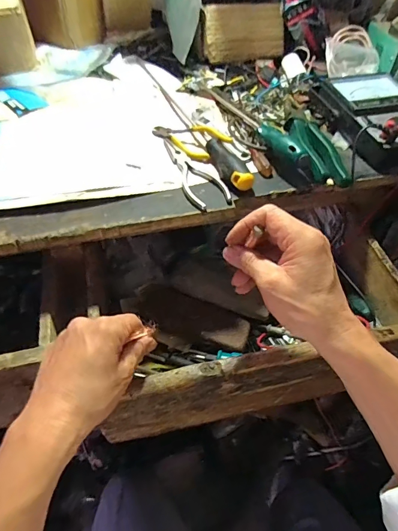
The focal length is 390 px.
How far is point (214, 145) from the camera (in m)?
0.55
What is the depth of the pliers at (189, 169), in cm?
49.6
